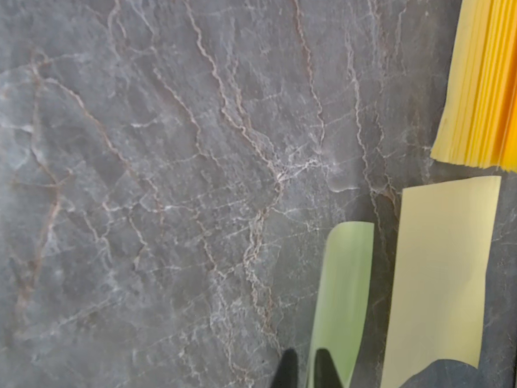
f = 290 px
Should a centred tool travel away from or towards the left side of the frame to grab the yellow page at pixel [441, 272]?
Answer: away from
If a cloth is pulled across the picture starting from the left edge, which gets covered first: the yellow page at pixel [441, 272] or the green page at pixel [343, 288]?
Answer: the green page
